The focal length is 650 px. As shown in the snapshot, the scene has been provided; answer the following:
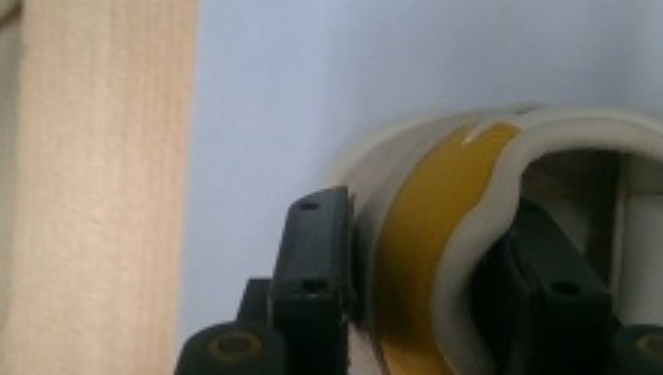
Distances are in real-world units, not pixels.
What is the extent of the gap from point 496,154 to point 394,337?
30mm

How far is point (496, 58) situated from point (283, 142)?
2.04 inches

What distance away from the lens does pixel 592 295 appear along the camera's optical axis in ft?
0.241

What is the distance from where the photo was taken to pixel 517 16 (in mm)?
148

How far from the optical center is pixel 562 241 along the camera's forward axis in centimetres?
8.6

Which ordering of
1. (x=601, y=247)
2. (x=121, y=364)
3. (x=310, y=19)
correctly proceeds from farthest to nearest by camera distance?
(x=121, y=364)
(x=310, y=19)
(x=601, y=247)

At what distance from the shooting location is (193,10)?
0.530ft

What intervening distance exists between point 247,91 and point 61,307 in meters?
0.074

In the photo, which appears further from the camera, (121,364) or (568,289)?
(121,364)

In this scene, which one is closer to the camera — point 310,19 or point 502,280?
point 502,280

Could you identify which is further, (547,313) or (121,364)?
(121,364)

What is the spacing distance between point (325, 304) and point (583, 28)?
107mm

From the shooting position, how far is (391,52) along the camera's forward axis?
0.146 meters

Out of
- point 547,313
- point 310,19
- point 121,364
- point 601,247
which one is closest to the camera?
point 547,313

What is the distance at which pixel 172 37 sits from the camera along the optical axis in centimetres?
16.2

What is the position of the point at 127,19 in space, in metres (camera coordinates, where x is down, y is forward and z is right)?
(-0.041, 0.161, -0.049)

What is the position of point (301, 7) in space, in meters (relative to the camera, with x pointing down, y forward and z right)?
(-0.039, 0.143, -0.006)

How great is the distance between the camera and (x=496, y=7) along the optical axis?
14.7cm

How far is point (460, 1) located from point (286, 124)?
0.156 feet

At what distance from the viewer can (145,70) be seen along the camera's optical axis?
162 millimetres

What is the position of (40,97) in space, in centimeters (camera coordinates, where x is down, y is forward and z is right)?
(-2.2, 16.1, -7.1)

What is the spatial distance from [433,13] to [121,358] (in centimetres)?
11.3

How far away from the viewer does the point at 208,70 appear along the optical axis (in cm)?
14.2
